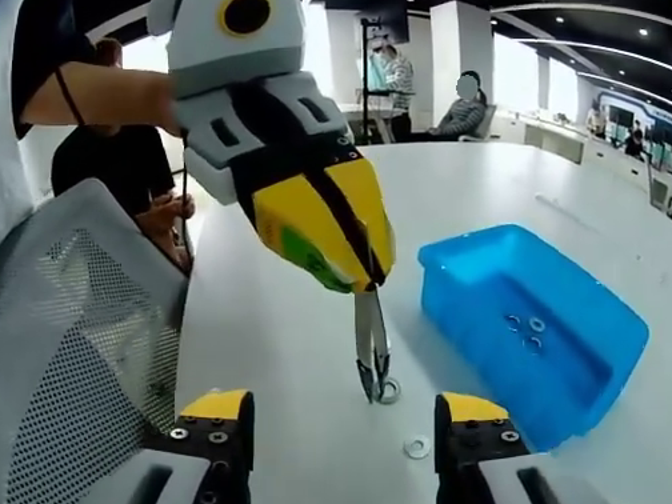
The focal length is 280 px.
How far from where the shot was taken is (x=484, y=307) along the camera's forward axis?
0.143 metres

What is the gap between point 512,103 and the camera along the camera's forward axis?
12.230ft

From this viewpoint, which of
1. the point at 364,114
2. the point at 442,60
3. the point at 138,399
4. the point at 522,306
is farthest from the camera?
the point at 442,60

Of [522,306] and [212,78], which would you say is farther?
[522,306]

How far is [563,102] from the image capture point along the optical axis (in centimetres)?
351.1

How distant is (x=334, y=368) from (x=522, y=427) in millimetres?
130

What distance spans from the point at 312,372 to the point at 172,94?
18.9 cm

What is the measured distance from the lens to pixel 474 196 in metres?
0.419

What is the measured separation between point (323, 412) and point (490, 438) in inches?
4.39

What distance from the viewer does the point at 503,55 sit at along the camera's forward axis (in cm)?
328.6

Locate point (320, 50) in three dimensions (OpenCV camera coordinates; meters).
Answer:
(-0.248, -2.878, 3.255)

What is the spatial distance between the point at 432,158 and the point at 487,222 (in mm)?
353

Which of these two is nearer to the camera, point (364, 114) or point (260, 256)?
point (260, 256)

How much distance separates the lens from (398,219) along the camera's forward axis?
358mm

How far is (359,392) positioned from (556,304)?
18.3cm

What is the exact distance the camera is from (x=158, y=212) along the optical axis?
671mm

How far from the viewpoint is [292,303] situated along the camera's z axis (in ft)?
0.774

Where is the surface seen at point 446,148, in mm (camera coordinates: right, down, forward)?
(316, -306, 740)

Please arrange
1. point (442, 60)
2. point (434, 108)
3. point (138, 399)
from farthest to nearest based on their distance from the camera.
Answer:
point (434, 108) → point (442, 60) → point (138, 399)

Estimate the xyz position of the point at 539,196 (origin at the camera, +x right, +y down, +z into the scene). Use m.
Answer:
(0.380, -0.111, 0.424)

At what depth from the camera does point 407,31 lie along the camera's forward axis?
1.355m

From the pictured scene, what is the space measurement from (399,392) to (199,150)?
0.171 meters

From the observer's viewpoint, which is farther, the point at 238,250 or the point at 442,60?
the point at 442,60
